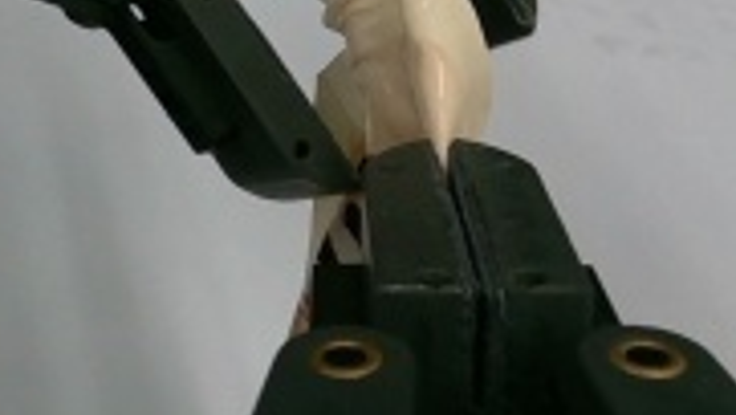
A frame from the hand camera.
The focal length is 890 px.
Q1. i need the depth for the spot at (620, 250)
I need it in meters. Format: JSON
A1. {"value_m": 0.343}

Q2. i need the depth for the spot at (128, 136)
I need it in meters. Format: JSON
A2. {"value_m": 0.340}

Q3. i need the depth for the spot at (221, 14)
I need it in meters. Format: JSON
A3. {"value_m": 0.128}

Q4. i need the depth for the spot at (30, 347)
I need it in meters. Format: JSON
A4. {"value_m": 0.284}

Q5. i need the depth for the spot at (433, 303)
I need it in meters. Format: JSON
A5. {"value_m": 0.078}

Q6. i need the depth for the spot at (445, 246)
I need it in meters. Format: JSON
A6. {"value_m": 0.084}

